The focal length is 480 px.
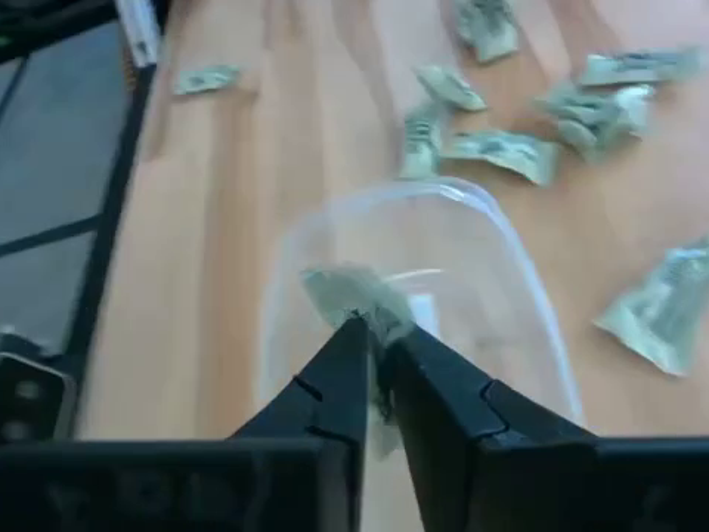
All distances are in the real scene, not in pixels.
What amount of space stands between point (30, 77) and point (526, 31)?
302.6 centimetres

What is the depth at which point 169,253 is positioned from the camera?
11.06 inches

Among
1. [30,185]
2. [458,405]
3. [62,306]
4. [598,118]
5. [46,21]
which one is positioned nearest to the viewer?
[458,405]

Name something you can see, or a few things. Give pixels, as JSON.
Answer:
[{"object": "crumpled green-and-white sachet", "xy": [359, 300]}]

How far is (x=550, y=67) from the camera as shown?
0.905ft

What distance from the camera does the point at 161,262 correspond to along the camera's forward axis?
27.9 centimetres

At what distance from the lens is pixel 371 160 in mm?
275

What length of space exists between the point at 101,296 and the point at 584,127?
10.73 inches

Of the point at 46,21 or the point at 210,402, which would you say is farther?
the point at 46,21

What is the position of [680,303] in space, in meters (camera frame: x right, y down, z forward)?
(0.121, 0.014, 0.180)

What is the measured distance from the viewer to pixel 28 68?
2.598m

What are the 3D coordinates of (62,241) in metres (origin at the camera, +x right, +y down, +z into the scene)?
(-1.034, -0.086, 1.675)

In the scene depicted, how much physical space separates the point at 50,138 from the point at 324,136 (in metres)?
2.296

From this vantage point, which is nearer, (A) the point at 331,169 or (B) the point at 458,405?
(B) the point at 458,405

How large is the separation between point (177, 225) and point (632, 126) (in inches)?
9.80

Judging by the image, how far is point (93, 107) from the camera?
2.138 m

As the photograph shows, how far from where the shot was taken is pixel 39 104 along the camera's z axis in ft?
7.605

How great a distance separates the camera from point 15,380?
0.208m
